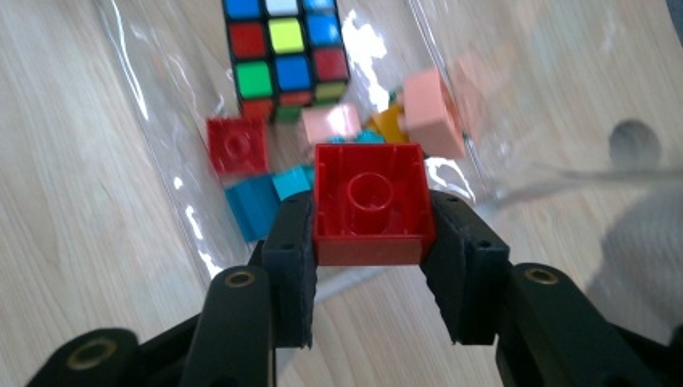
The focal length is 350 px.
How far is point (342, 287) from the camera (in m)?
0.218
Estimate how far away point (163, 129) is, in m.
0.208
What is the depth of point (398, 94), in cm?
20.8
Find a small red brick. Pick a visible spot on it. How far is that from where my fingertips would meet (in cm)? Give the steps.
Where the fingertips would meet: pixel (368, 213), depth: about 11.2 cm
Small red brick: pixel (235, 145), depth: about 19.6 cm
Forward = object depth - fingertip depth = 19.6 - 11.2 = 8.4 cm
Right of the fingertips: about -6.7 cm
Down from the fingertips: about -3.3 cm
Total distance = sqrt(forward^2 + right^2 + down^2) = sqrt(8.4^2 + (-6.7)^2 + (-3.3)^2) = 11.2 cm
